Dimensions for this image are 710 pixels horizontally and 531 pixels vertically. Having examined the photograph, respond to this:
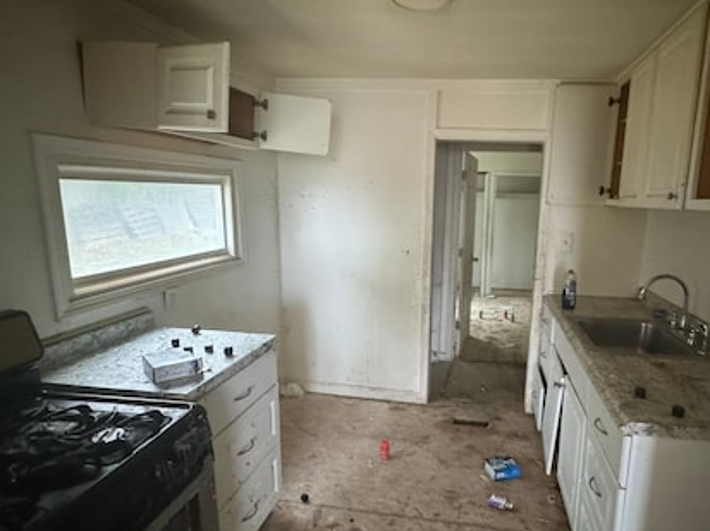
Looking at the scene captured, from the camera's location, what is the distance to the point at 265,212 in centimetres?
336

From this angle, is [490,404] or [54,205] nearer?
[54,205]

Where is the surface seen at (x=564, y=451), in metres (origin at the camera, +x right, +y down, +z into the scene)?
(1.05, 0.93, 2.04)

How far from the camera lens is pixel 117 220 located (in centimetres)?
228

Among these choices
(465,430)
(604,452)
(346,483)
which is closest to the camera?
(604,452)

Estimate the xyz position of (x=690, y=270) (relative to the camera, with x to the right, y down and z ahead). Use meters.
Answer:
(1.78, 0.03, 2.08)

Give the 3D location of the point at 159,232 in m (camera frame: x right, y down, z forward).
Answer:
(-1.00, -0.16, 2.55)

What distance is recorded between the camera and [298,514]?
2239 mm

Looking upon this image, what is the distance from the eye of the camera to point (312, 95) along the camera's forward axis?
3.29m

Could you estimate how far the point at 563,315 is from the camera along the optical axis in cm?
239

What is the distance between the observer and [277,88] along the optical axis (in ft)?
11.0

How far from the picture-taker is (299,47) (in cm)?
256

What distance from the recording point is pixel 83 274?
6.81ft

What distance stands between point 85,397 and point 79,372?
0.25 meters

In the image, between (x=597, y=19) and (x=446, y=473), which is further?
(x=446, y=473)

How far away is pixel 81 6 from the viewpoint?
1.94 m

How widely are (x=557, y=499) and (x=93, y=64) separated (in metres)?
2.91

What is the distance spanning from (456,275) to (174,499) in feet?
10.3

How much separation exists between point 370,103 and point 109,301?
2.05 m

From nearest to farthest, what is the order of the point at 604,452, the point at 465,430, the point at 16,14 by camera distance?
the point at 604,452
the point at 16,14
the point at 465,430

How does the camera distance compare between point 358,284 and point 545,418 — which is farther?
point 358,284

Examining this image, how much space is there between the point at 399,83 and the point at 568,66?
1112 millimetres

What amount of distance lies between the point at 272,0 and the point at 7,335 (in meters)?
1.56
